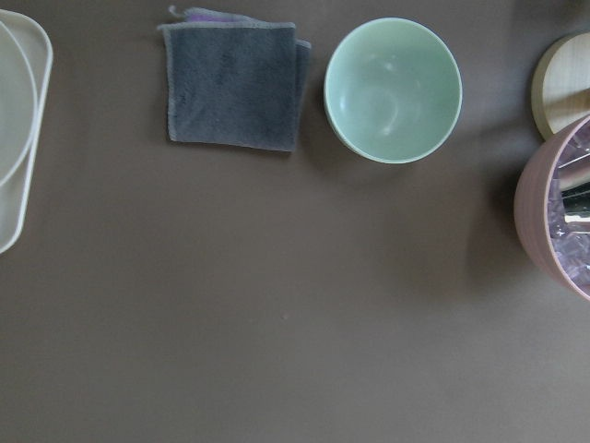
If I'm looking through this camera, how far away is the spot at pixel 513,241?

0.481 m

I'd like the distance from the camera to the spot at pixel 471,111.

0.469 m

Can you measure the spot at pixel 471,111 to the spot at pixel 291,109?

0.202 m

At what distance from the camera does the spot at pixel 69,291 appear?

0.402 m

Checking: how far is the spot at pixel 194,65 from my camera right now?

0.415 m

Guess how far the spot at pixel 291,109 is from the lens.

0.430 m

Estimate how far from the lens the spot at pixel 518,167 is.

0.480 m

